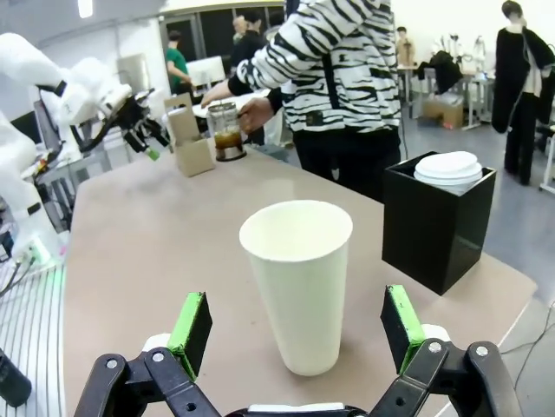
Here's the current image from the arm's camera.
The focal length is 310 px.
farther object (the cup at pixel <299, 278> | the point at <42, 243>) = point at <42, 243>
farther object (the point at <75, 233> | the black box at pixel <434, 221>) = point at <75, 233>
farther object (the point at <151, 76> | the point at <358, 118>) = point at <151, 76>
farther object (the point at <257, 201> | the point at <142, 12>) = point at <142, 12>
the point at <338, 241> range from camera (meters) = 0.245
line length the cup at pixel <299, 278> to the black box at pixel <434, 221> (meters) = 0.205
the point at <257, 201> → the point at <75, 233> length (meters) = 0.459
